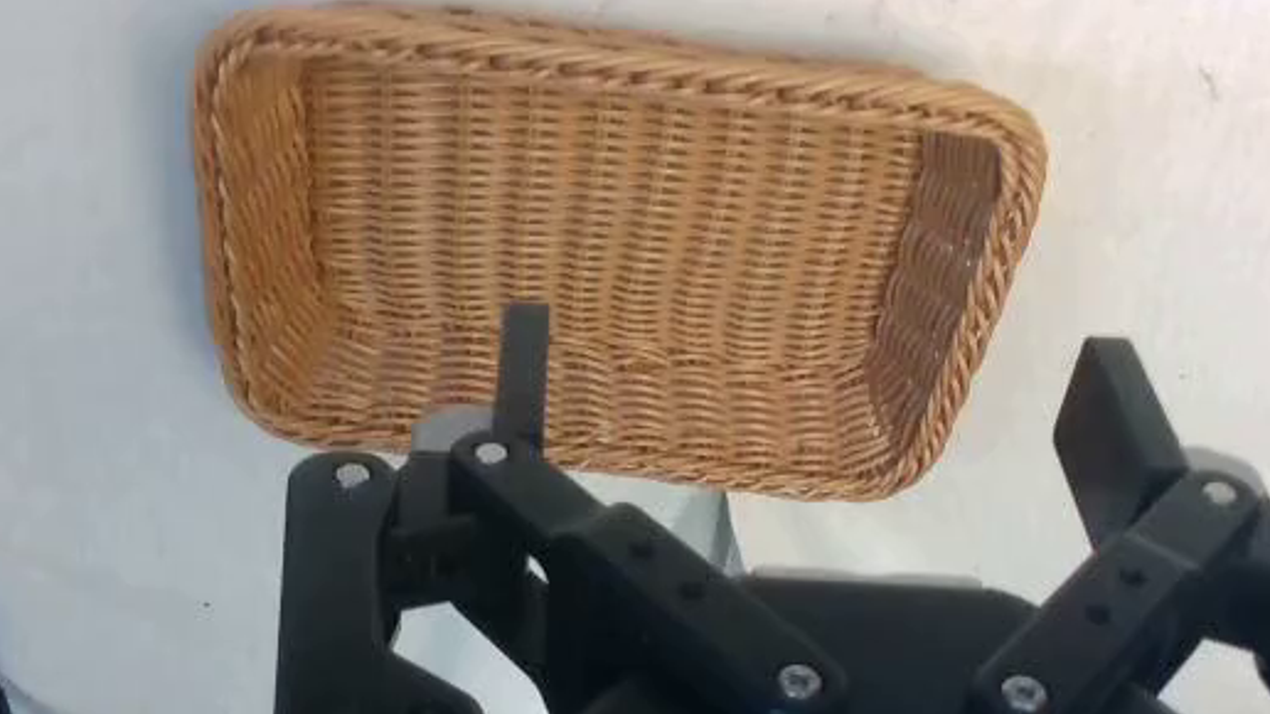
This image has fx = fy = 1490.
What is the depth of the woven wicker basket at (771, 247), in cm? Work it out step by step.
Physical size: about 29.8 cm
Opposite edges: (203, 206), (1002, 295)
Size in pixels = sqrt((1002 - 203)^2 + (295 - 206)^2) = 804 px
Depth = focal length * physical size / size in pixels = 1490 * 29.8 / 804 = 55.2 cm
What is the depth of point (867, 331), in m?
0.643
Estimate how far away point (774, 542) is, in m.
0.743
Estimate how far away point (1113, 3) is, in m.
0.548
